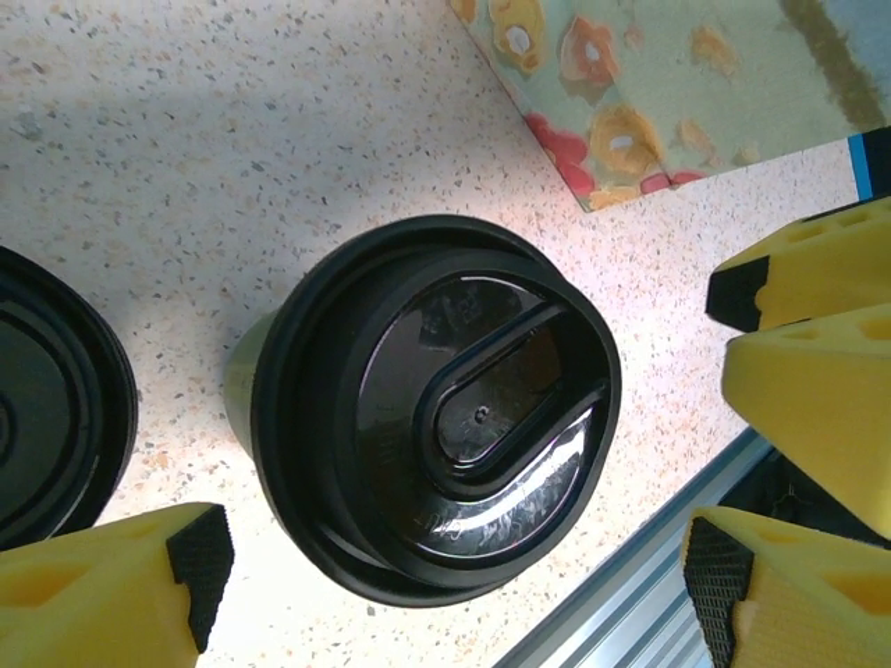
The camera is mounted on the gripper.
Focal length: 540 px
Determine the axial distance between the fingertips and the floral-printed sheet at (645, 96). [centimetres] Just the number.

19.7

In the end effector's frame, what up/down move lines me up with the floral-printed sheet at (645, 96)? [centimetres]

up 5.8

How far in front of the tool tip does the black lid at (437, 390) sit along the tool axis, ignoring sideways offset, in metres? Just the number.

0.028

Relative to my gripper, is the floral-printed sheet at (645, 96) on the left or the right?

right

